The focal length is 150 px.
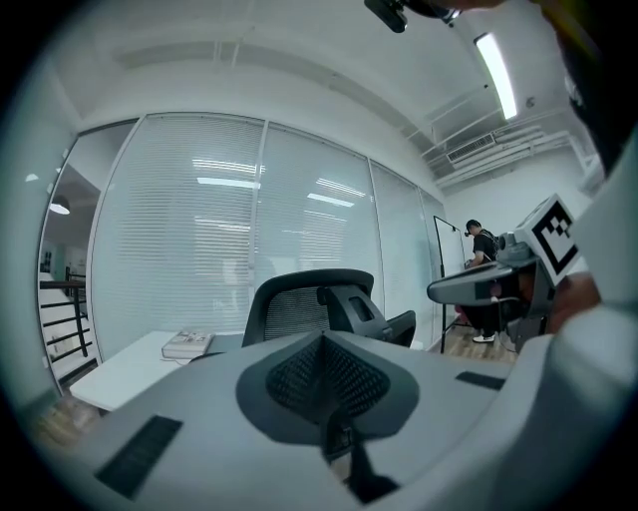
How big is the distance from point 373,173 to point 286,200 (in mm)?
1035

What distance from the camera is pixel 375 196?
1.354 m

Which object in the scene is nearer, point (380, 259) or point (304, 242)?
point (304, 242)

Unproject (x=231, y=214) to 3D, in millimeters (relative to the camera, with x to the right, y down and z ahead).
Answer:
(-509, -239, 789)

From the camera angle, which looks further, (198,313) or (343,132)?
(343,132)

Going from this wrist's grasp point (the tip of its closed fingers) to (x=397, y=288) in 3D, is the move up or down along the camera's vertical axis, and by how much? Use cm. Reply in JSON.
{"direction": "down", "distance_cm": 27.4}

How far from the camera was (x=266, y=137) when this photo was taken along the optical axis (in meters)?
0.937

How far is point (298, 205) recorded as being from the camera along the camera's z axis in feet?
3.231

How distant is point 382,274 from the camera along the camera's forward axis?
1.259 meters

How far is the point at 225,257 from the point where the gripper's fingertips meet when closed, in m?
0.826

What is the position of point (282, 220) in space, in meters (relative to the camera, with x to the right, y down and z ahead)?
(-0.231, -0.222, 0.924)

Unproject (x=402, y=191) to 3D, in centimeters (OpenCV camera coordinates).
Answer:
(102.1, -78.6, 162.5)

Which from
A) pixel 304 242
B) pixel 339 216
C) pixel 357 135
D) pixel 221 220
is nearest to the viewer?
pixel 221 220

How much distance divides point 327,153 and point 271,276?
1.128 metres

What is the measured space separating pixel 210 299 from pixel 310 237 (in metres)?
0.706

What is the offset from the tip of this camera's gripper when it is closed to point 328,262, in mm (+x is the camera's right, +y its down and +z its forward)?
(57, 2, 921)

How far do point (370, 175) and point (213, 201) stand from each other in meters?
1.389

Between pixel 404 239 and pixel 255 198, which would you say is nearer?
pixel 255 198

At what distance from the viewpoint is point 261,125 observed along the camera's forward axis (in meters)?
0.929

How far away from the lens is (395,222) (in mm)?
1448

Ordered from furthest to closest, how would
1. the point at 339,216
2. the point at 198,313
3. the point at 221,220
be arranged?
1. the point at 339,216
2. the point at 221,220
3. the point at 198,313

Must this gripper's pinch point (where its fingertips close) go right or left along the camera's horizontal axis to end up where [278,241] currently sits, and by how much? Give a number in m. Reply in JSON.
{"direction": "left", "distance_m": 0.255}

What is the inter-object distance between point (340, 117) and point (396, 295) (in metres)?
2.002

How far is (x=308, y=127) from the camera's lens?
1.107 meters

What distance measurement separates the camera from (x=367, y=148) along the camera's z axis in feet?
4.692

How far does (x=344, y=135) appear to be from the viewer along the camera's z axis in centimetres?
129.8

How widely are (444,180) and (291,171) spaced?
2.818m
